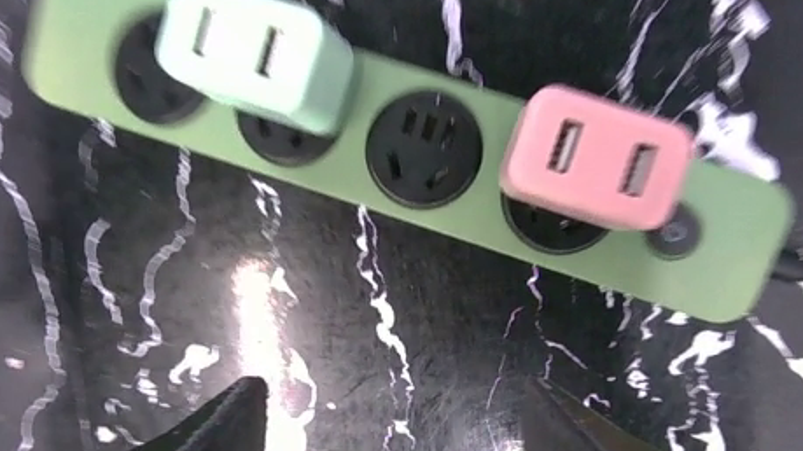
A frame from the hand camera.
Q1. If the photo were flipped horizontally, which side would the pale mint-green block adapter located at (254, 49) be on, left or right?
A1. Right.

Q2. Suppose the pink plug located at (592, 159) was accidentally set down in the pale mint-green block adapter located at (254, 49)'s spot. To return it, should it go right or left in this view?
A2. Right.

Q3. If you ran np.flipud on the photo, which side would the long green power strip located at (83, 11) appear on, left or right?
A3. Left.

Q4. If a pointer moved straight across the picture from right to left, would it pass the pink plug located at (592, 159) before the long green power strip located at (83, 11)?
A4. Yes.

